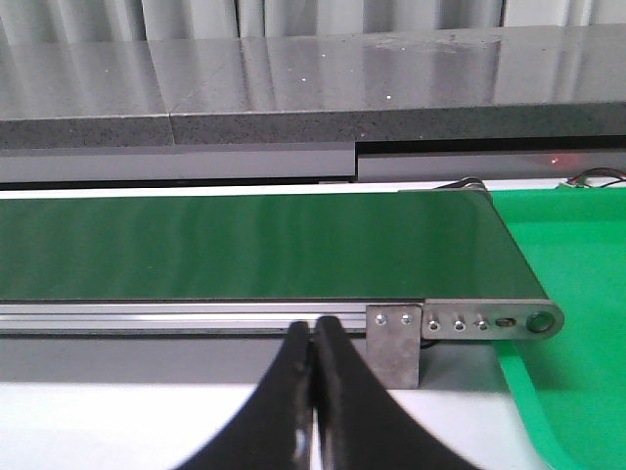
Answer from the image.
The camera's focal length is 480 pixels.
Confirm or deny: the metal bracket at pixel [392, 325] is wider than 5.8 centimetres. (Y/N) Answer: N
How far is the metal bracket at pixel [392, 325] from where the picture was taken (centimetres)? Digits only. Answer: 29.7
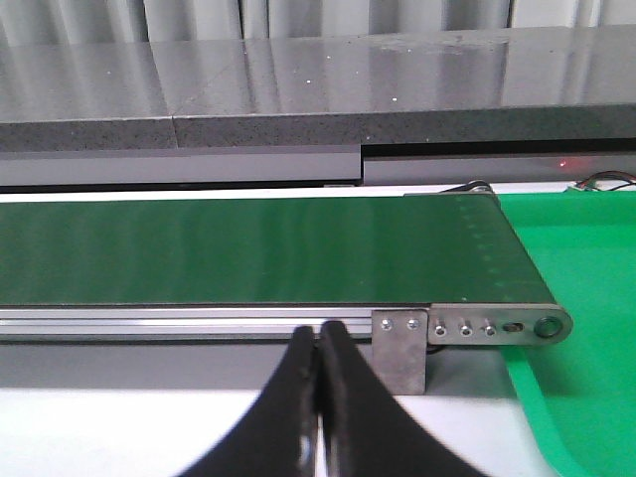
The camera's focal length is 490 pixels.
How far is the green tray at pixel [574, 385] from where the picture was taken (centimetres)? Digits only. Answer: 31.8
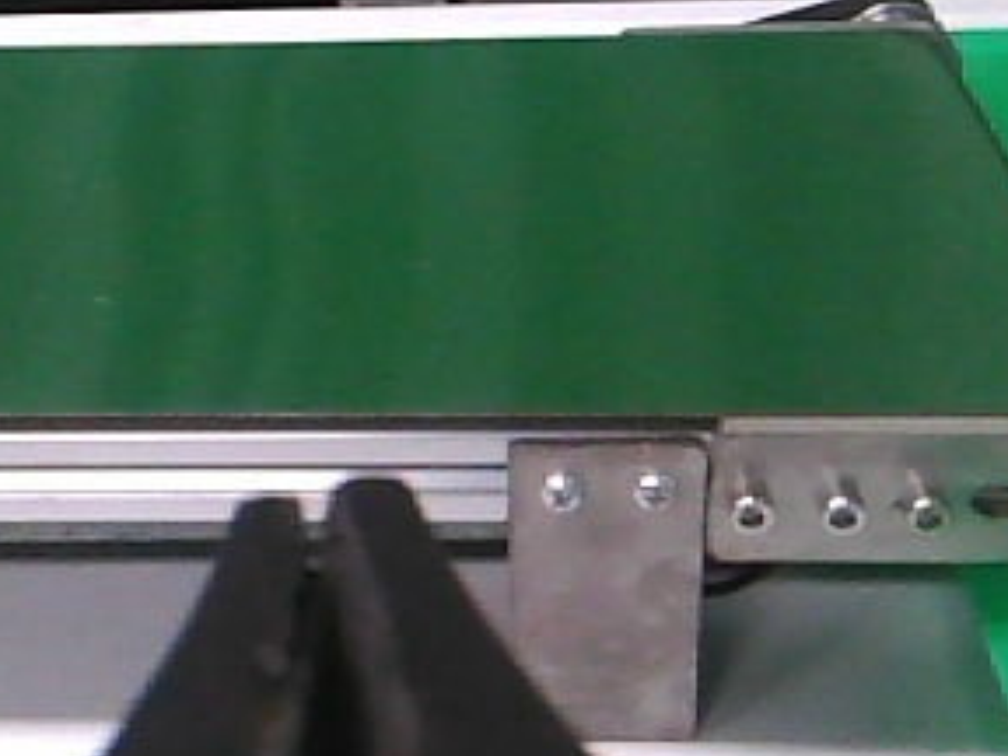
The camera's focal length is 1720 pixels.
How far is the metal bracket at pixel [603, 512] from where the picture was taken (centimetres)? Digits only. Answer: 29.6
